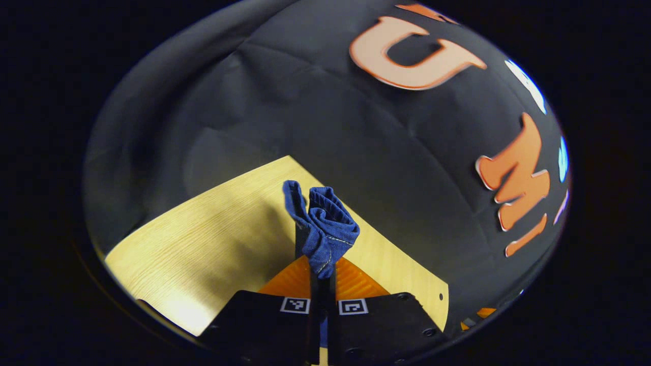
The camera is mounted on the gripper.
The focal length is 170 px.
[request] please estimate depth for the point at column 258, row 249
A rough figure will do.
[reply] Seen from the camera, the point at column 258, row 249 lies at a depth of 27 cm.
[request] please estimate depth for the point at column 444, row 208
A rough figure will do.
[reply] Seen from the camera, the point at column 444, row 208 lies at a depth of 39 cm.
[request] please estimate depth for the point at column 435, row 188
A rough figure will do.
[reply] Seen from the camera, the point at column 435, row 188 lies at a depth of 38 cm.
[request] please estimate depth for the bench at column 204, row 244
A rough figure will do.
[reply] Seen from the camera, the bench at column 204, row 244 lies at a depth of 21 cm.
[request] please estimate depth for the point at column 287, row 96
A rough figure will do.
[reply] Seen from the camera, the point at column 287, row 96 lies at a depth of 40 cm.
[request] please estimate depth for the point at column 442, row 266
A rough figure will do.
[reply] Seen from the camera, the point at column 442, row 266 lies at a depth of 51 cm.
